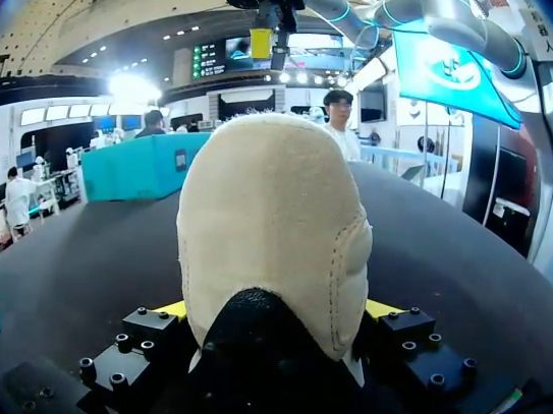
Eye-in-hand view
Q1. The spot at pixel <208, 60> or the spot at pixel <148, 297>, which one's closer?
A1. spot at pixel <148, 297>

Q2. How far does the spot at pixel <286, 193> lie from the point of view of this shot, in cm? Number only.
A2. 6.2

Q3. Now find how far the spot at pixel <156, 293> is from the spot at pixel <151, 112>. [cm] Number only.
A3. 216.9

